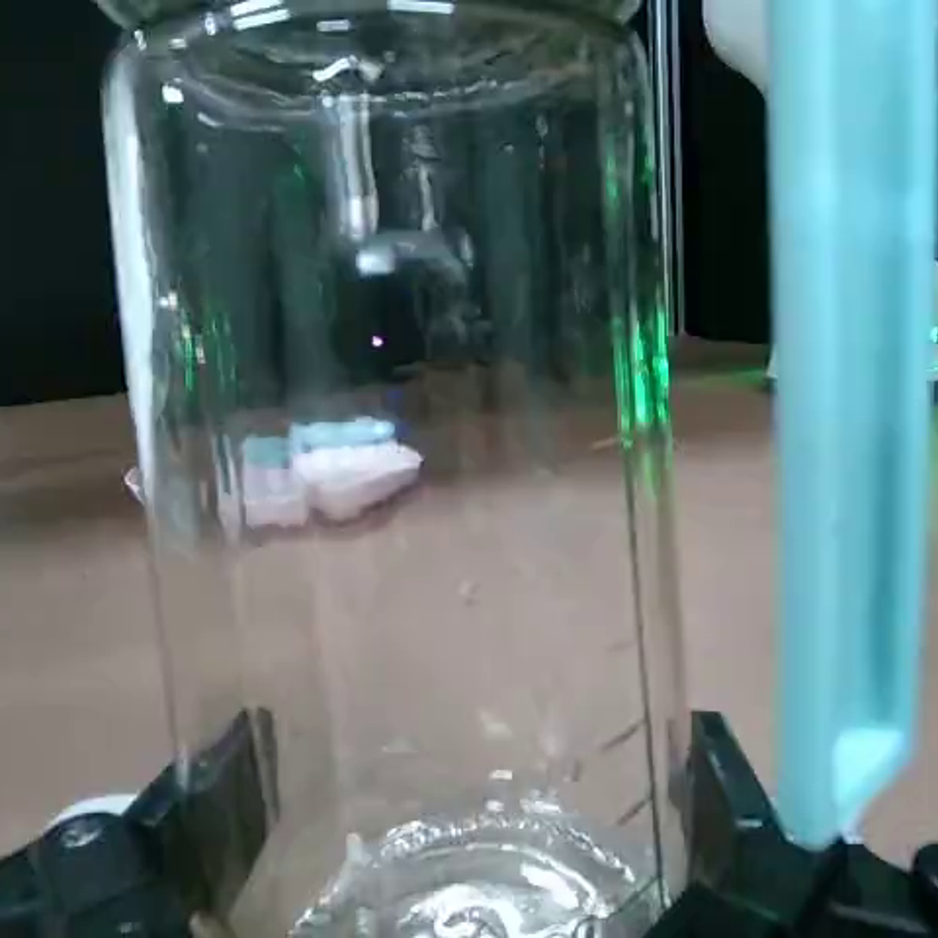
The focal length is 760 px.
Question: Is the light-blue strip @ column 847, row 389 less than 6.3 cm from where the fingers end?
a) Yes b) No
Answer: b

